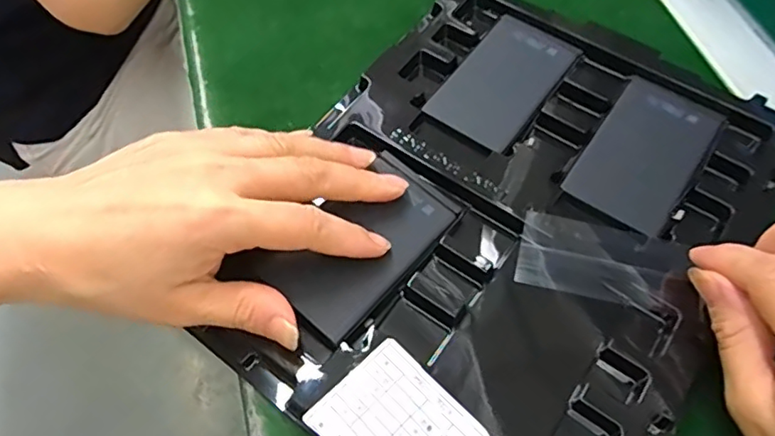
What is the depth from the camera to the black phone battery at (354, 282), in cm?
27.1
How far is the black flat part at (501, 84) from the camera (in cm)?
32.7
